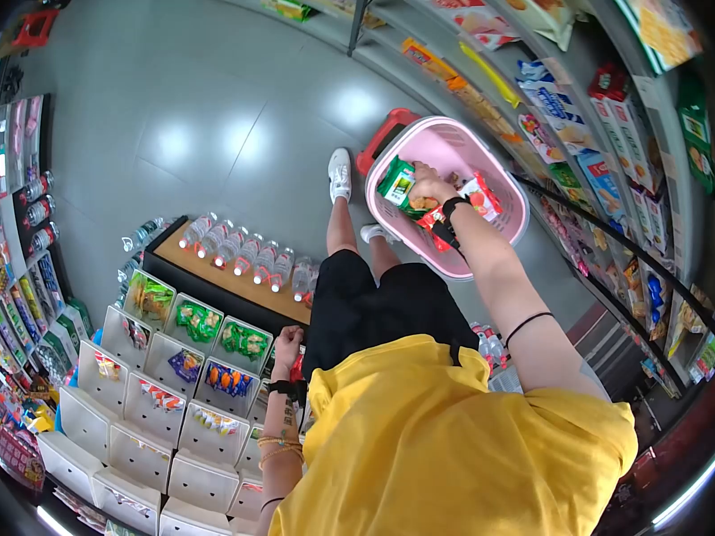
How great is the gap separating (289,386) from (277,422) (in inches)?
4.23

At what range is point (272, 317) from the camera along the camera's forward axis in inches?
45.33

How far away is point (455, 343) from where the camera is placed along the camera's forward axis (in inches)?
20.71

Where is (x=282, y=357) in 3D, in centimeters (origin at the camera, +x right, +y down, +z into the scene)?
(-18.7, 22.4, 64.6)

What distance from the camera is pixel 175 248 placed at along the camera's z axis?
104.0 centimetres

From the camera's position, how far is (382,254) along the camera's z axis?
1.179 metres

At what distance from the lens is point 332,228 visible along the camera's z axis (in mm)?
1019

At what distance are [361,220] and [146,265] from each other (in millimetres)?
1050

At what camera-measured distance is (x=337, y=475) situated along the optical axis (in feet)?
0.811

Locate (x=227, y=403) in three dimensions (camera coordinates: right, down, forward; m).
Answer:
(-0.545, 0.579, 0.973)

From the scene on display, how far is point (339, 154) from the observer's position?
116.0 centimetres

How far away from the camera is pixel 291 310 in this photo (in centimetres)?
118.2

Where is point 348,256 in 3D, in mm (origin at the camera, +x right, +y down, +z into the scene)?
(-29, -36, 881)

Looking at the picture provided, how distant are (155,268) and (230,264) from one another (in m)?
0.359

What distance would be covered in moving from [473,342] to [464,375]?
157 millimetres

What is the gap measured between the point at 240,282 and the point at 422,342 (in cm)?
90.2

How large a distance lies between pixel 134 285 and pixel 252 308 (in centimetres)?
53.9

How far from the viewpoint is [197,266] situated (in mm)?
1078
